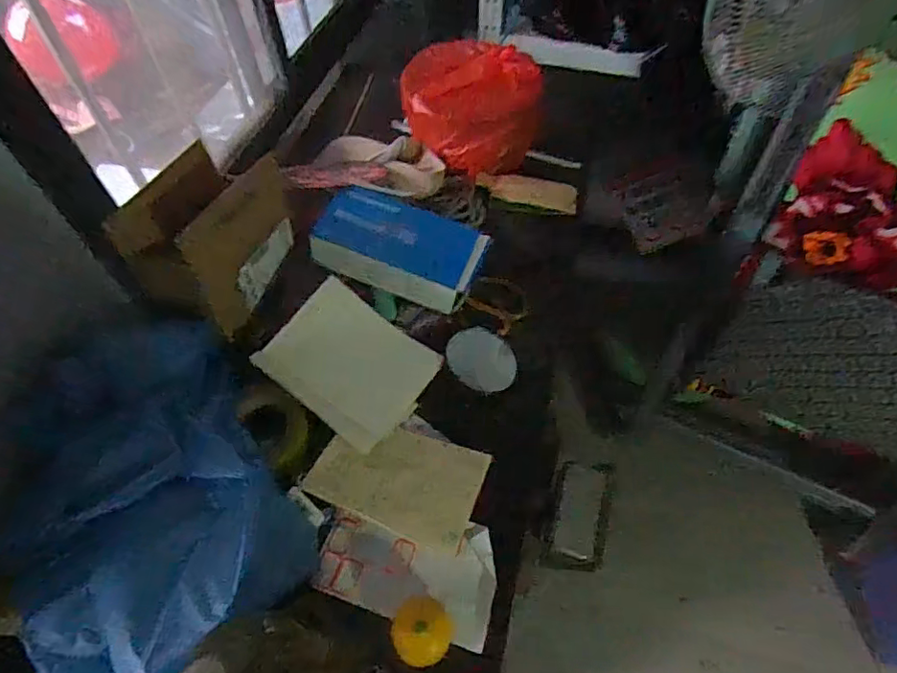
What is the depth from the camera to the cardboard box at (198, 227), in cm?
73.2
